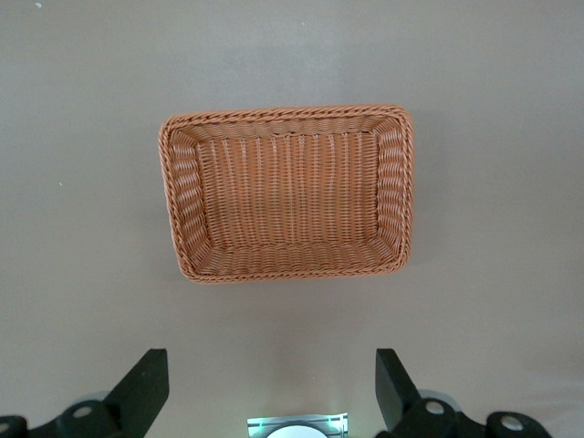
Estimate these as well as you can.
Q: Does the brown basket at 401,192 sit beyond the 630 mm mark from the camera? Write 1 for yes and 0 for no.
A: 0
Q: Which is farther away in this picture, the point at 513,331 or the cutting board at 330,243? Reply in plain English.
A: I can't tell, because I don't see any cutting board.
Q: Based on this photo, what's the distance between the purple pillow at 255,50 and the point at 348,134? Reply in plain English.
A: This photo doesn't show any purple pillow.
